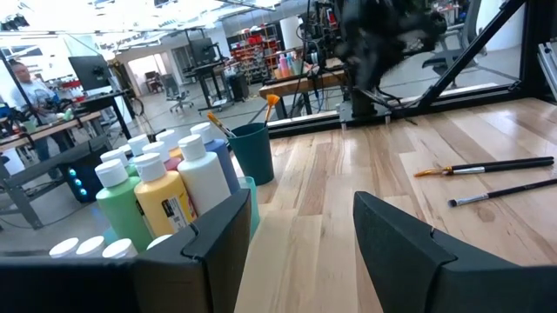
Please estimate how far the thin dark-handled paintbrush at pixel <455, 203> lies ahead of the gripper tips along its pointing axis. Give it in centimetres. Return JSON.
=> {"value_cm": 19.1}
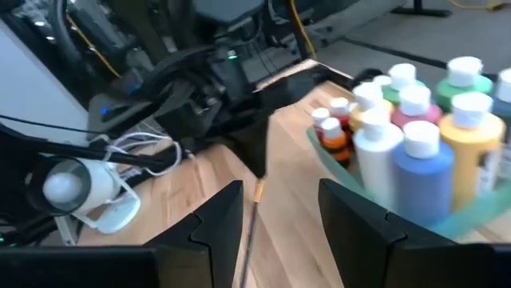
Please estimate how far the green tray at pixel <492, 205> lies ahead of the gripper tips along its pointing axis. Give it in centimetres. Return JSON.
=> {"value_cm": 14.3}
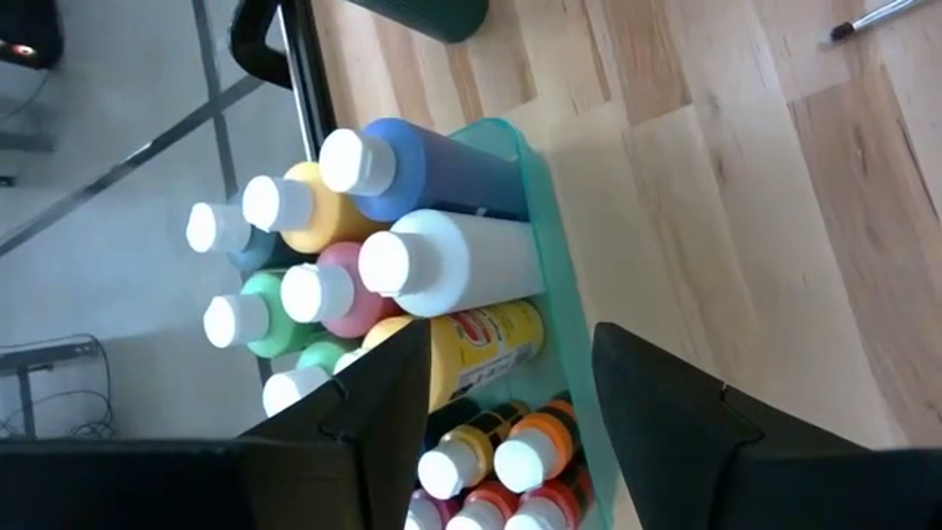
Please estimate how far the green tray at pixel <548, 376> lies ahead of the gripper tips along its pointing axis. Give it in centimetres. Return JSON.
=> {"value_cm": 19.3}
